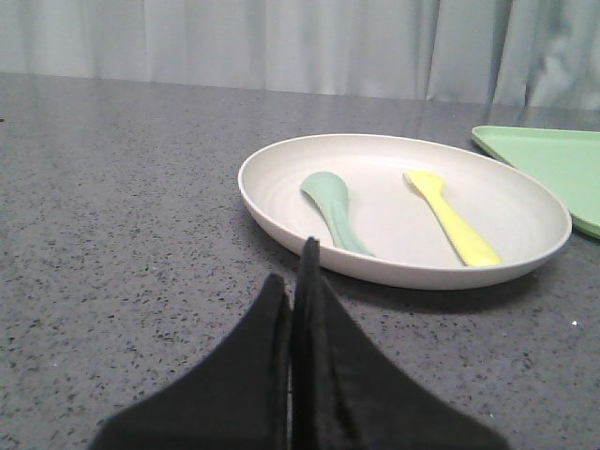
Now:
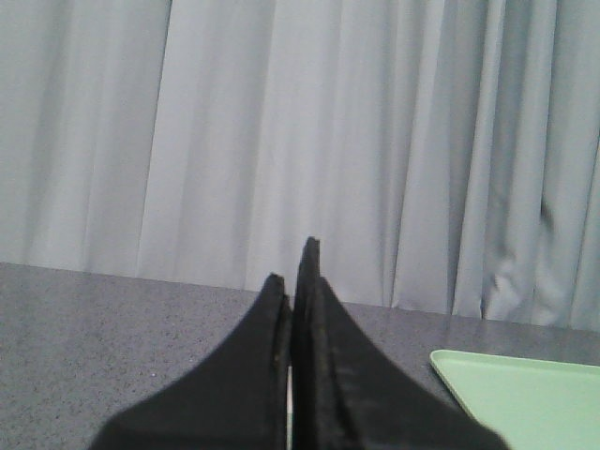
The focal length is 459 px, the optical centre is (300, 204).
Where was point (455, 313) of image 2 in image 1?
[496, 101]
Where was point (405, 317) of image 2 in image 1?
[441, 106]
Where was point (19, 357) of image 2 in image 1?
[35, 145]
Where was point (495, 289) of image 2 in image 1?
[543, 72]
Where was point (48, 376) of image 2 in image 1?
[68, 158]
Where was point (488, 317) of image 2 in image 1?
[533, 103]
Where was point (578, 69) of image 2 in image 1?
out of view
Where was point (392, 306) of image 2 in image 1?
[427, 98]
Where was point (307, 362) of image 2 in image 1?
on the gripper
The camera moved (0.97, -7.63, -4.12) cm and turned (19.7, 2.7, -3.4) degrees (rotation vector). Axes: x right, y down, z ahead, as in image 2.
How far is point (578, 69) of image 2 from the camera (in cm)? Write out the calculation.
Match in image 1: out of view, so can't triangulate
Depth ≈ 78.3 cm
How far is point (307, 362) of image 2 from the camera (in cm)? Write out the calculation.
Match in image 1: it moves with the camera, so can't triangulate
Depth ≈ 9.4 cm
